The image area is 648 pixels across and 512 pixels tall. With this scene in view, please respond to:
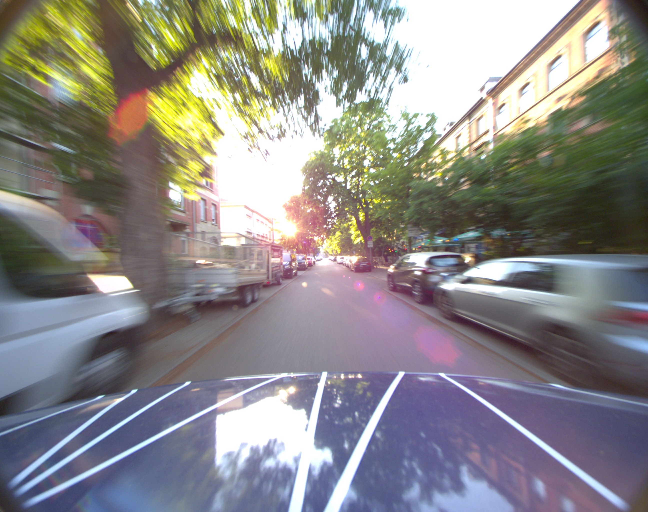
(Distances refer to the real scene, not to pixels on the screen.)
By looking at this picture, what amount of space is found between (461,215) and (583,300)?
7.74 m

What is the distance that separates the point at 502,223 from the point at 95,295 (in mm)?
12349

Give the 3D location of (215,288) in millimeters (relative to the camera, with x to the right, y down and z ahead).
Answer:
(-2833, 766, 5869)

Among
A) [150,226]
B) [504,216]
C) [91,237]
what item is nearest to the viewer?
[91,237]

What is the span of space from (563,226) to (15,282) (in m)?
11.2

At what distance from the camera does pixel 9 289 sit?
5.79 feet

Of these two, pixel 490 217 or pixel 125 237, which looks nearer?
pixel 125 237

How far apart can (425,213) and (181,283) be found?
32.4ft

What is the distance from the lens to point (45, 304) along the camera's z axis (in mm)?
2023

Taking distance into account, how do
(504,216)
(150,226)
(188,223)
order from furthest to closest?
(188,223) > (504,216) > (150,226)

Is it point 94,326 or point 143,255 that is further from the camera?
point 143,255

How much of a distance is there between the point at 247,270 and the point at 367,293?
5220mm

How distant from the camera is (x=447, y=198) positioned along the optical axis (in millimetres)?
10677

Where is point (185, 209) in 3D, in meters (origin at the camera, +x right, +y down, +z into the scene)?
(-11.63, -4.04, 18.98)

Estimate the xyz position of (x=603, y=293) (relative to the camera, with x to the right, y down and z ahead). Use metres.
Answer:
(2.88, 0.36, 2.36)

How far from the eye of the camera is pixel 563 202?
284 inches

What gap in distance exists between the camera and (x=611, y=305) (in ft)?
7.40

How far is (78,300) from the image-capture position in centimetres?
202

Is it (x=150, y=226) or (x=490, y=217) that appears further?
(x=490, y=217)

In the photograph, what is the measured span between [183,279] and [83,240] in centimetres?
255

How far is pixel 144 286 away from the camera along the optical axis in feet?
14.7

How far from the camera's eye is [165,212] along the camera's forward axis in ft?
19.2

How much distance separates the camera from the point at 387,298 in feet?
28.7
